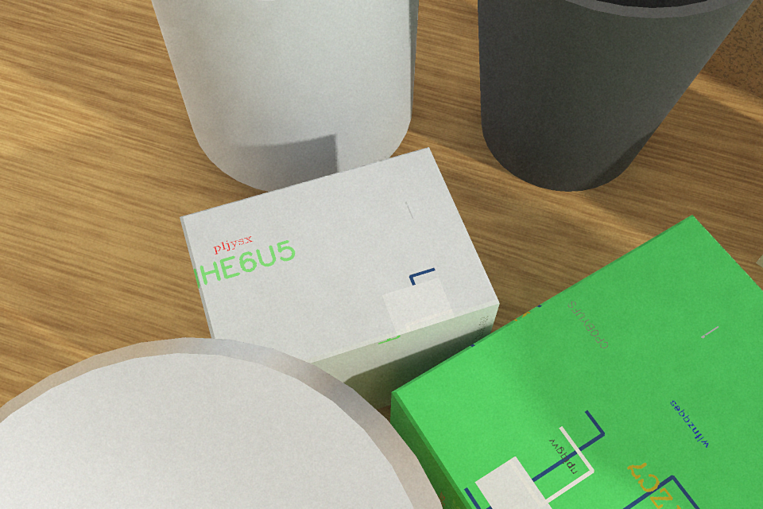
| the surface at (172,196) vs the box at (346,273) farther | surface at (172,196) |
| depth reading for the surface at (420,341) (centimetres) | 18.9 |
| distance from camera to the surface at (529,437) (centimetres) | 18.0 |
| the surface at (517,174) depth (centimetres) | 25.7 |
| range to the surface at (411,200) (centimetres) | 19.7 |
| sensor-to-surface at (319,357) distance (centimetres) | 17.8 |
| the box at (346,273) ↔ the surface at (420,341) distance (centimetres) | 2.3 |
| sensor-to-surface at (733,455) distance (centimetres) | 17.9 |
